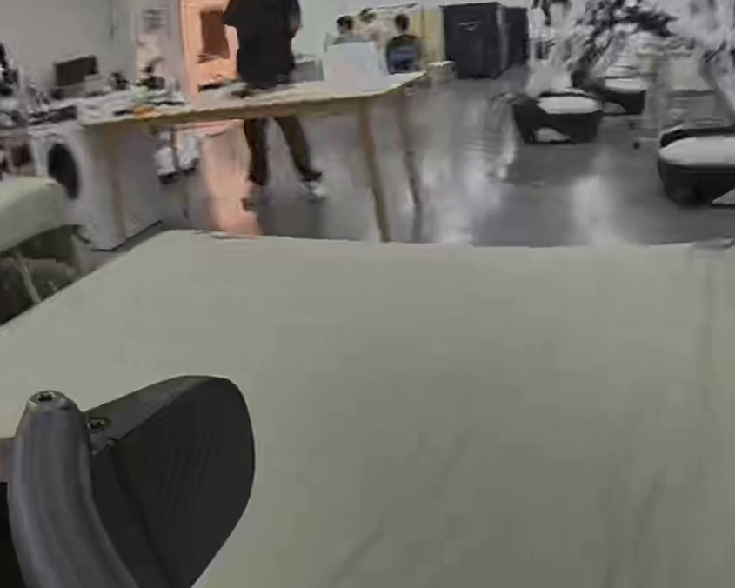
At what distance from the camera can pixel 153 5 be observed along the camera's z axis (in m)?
6.851

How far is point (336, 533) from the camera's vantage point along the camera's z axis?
0.550 metres

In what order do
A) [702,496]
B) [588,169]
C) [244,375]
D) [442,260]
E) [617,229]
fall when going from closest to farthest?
1. [702,496]
2. [244,375]
3. [442,260]
4. [617,229]
5. [588,169]

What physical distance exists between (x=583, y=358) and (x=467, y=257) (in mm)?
453

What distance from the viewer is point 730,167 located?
6.126 feet

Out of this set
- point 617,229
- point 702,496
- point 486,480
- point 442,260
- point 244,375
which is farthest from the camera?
point 617,229

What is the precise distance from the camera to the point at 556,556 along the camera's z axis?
18.10 inches

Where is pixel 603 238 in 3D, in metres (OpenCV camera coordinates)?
(1.081, -0.227, 2.100)

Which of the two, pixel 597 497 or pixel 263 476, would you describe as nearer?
pixel 597 497

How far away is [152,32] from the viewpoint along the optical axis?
7001 millimetres

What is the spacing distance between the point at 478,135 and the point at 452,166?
1008 mm

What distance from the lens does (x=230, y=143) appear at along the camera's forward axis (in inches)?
217.21

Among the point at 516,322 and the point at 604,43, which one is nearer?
the point at 516,322

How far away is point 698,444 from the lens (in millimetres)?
513

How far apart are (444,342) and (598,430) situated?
1.044 feet

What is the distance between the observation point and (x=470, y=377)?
0.754m

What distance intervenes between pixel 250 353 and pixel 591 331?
0.594 m

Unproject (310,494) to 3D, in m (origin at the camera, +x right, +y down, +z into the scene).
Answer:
(-0.083, 0.250, 0.606)

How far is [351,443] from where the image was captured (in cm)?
67.6

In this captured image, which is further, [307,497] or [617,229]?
[617,229]

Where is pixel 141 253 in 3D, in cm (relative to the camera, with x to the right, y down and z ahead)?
(-68.4, -7.9, 143.1)

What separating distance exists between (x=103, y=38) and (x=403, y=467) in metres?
8.428

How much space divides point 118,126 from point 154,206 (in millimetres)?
832
